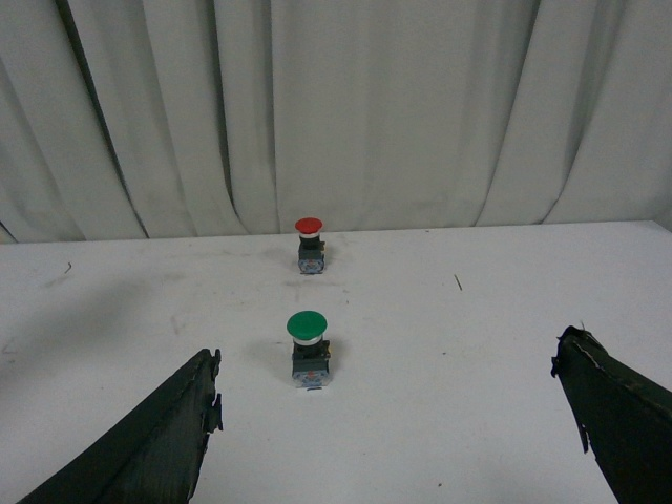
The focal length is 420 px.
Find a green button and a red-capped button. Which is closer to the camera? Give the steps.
Green button: at (307, 326), depth ≈ 39.5 cm
Red-capped button: at (309, 225), depth ≈ 57.8 cm
Depths: 39.5 < 57.8
Answer: green button
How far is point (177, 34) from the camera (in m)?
0.516
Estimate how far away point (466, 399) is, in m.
0.413
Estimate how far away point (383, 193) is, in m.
0.670
